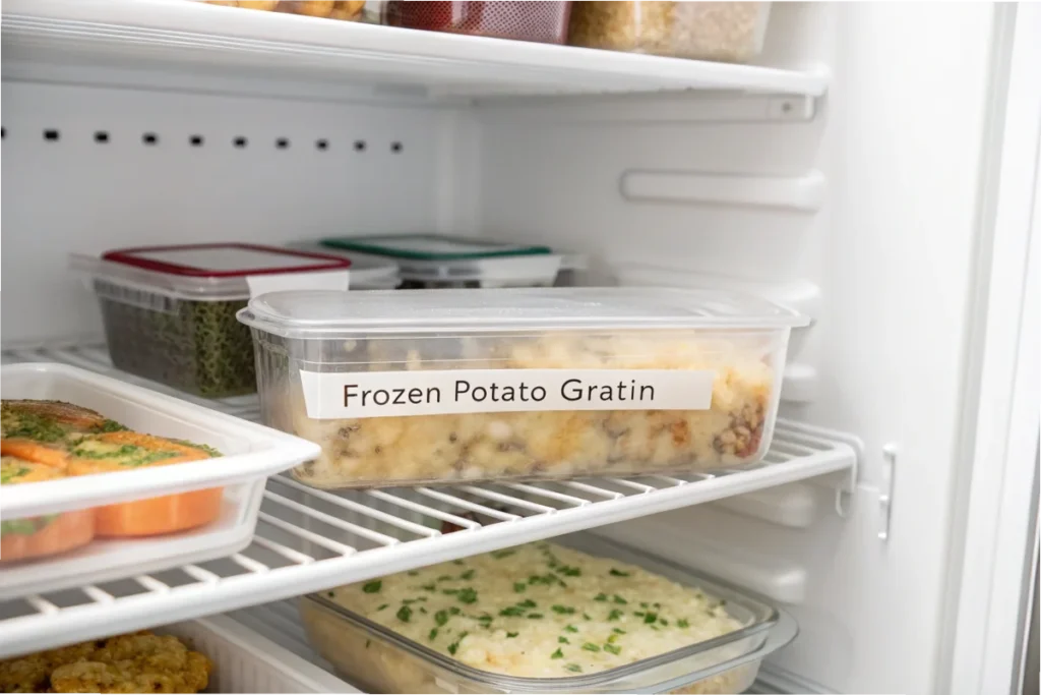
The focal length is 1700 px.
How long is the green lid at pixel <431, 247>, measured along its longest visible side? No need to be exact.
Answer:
128 millimeters.
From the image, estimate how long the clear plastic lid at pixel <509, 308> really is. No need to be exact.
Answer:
260 millimeters.
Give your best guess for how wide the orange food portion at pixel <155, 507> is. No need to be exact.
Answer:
59 millimeters.
